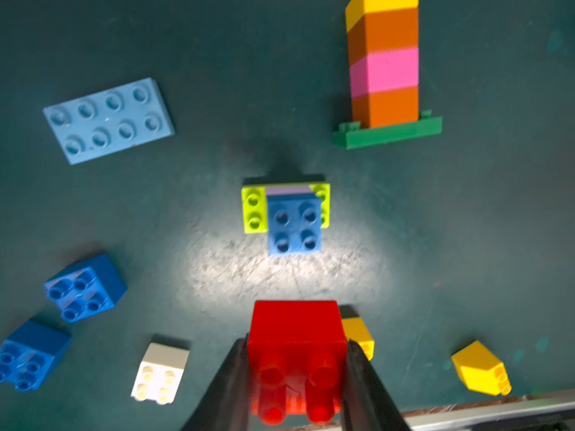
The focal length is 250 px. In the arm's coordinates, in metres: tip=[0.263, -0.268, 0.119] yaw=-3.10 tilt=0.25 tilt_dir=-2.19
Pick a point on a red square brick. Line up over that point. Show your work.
Red square brick: pixel (294, 327)
Where the gripper would land: (298, 356)
Error right in the picture ≈ -0.003 m
Error up in the picture ≈ 0.021 m
Picture right, in the arm's axes = (cos(yaw), sin(yaw)) = (cos(-3.10), sin(-3.10)) = (-0.999, -0.042)
Picture up, in the arm's axes = (-sin(yaw), cos(yaw)) = (0.042, -0.999)
Move = error right × picture right + error up × picture up = -0.003 × (-0.999, -0.042) + 0.021 × (0.042, -0.999) = (0.004, -0.021) m
Target = tip + move = (0.263, -0.268) + (0.004, -0.021) = (0.267, -0.289) m
Length of the move = √(0.004² + (-0.021)²) = 0.021 m
Already lined up (within 0.02 m)? 0.021 ≥ 0.02, so no
